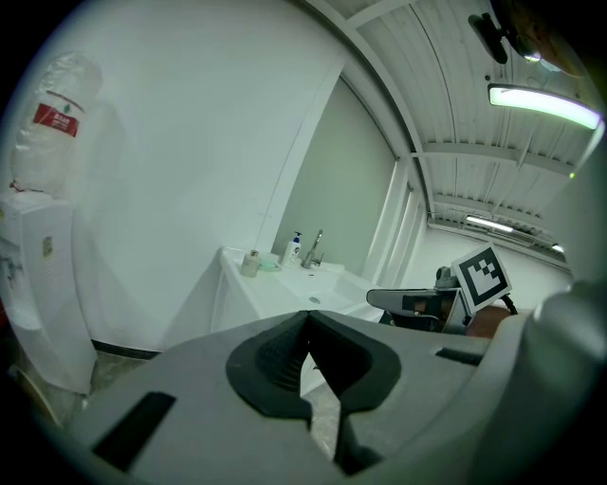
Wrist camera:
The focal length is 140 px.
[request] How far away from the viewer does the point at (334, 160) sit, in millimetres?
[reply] 1082 millimetres
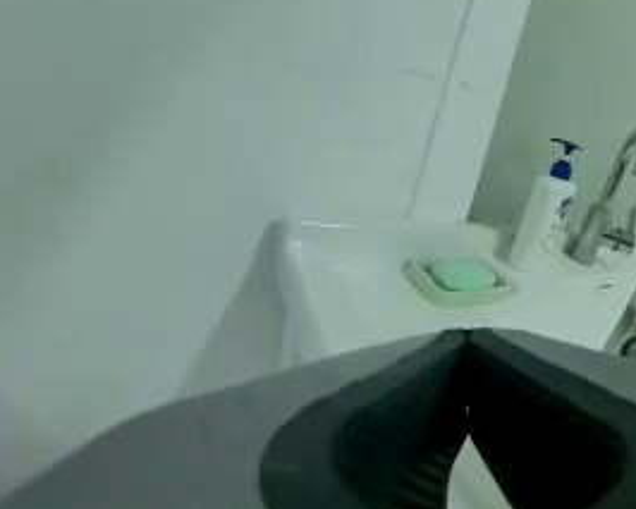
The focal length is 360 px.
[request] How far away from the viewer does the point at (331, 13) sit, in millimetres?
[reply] 347 millimetres
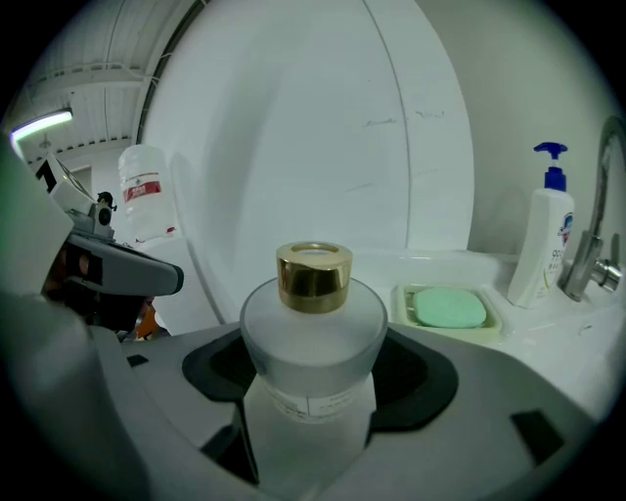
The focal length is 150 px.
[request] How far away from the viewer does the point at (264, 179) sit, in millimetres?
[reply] 315 millimetres
